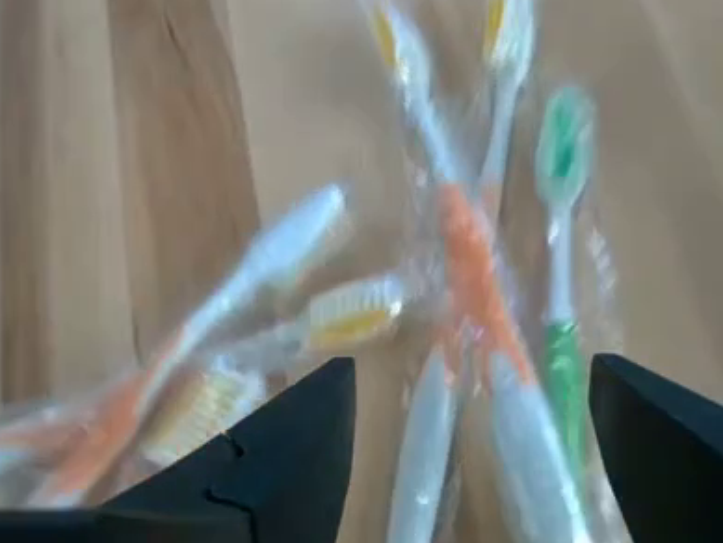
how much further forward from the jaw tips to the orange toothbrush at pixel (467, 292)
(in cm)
5.4 cm ahead.
